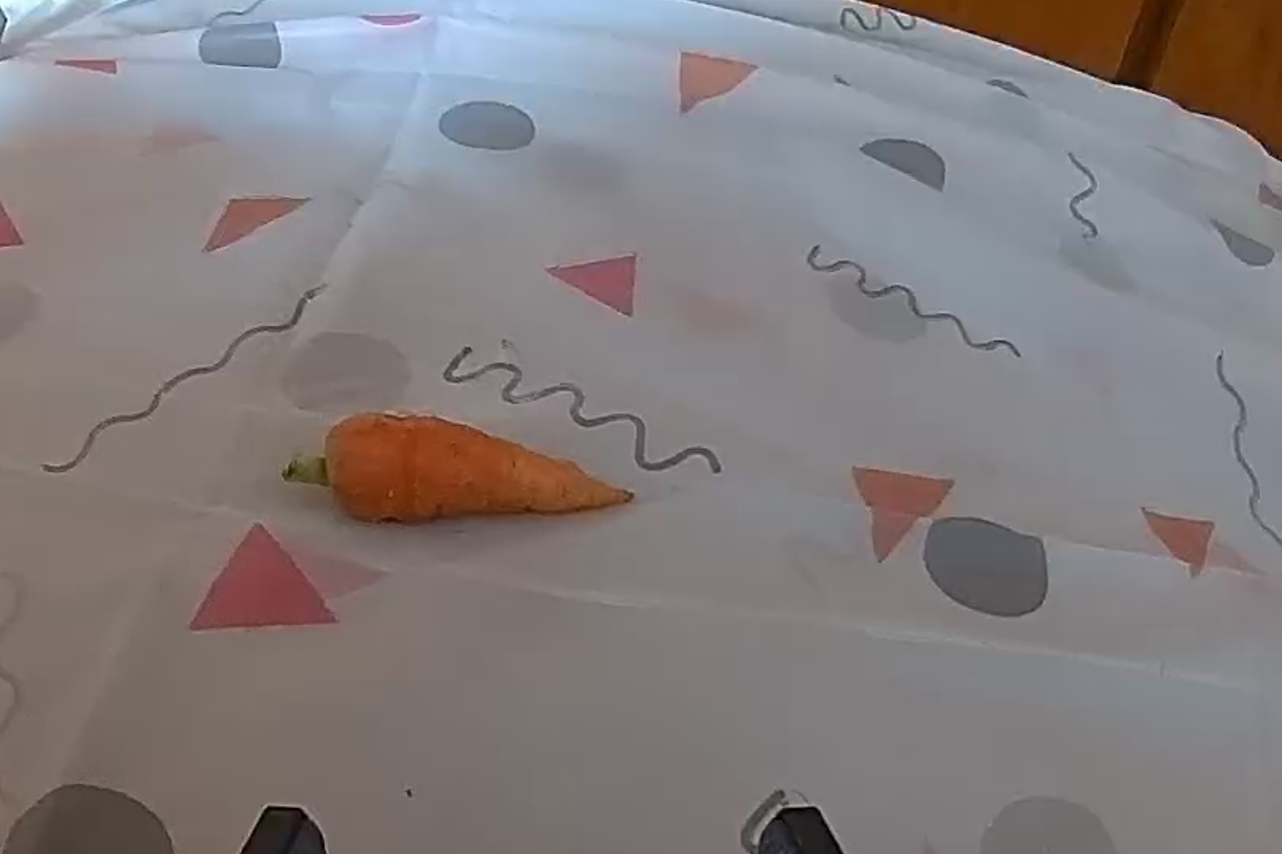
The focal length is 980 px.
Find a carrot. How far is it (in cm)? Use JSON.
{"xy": [387, 465], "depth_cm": 18.2}
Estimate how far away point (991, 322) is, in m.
0.259
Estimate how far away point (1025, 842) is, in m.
0.157
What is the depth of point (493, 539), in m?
0.191
